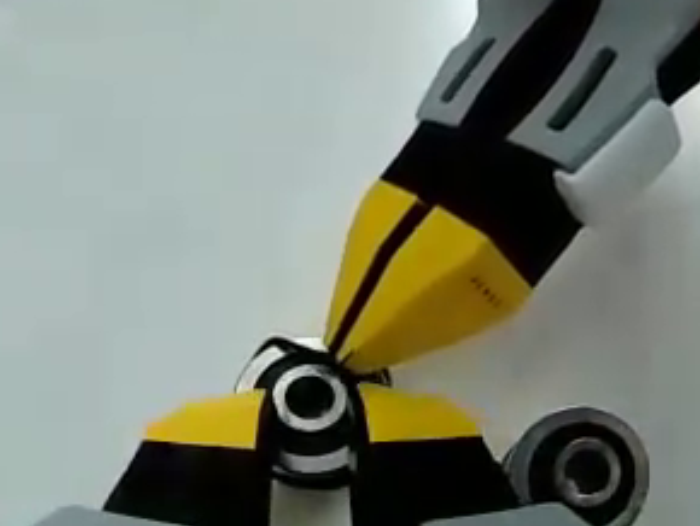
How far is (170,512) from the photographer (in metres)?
0.070

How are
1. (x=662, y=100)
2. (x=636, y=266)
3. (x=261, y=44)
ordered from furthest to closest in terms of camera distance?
(x=261, y=44) → (x=636, y=266) → (x=662, y=100)

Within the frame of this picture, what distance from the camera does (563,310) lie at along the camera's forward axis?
0.170 m

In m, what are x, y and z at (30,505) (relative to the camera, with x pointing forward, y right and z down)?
(0.124, -0.096, 0.082)

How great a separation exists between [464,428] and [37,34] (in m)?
0.412

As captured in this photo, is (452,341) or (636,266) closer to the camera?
(452,341)

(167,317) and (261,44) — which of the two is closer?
(167,317)

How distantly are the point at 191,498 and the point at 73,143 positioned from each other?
21.9 cm

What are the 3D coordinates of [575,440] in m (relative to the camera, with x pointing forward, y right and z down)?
(0.123, 0.060, 0.050)

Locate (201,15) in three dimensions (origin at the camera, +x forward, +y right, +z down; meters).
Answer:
(0.322, -0.107, -0.173)

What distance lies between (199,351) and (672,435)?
6.20 inches

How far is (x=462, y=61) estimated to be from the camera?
145 millimetres

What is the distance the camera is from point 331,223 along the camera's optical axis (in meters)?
0.197

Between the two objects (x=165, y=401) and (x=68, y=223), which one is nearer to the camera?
(x=165, y=401)

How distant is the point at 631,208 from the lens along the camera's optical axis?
0.198 m

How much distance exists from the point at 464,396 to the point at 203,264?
4.05 inches

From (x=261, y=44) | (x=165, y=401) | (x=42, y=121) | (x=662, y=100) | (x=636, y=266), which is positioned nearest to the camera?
(x=662, y=100)

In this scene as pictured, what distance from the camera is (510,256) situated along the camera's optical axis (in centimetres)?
11.1

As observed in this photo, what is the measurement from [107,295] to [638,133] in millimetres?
176

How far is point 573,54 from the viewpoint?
11.9 cm

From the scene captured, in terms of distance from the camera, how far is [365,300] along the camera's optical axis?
0.130 metres

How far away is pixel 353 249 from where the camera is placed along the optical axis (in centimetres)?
13.7

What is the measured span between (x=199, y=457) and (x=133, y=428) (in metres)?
0.072
